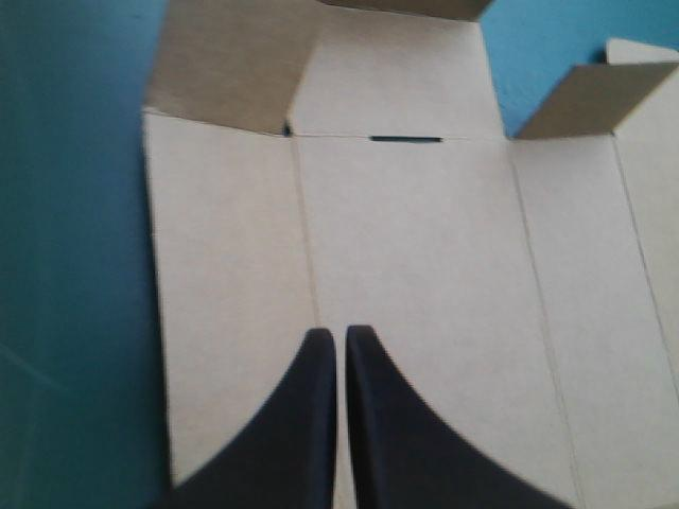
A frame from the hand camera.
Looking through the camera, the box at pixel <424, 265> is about 37.8 centimeters away.
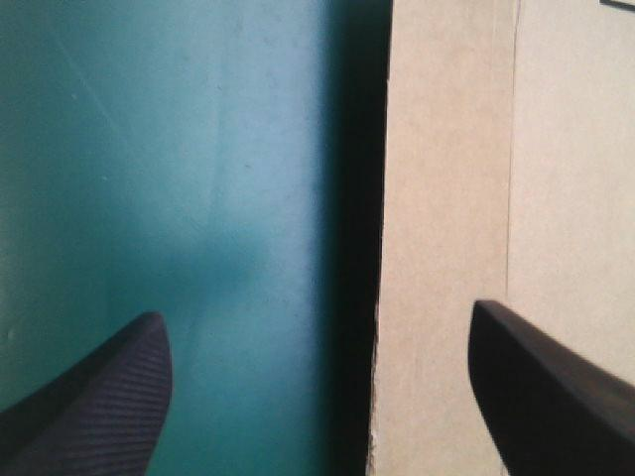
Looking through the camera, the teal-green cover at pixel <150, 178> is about 19.8 centimeters away.
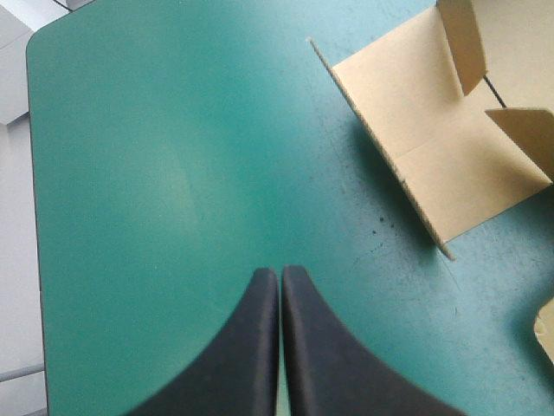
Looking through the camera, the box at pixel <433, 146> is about 38.7 centimeters away.
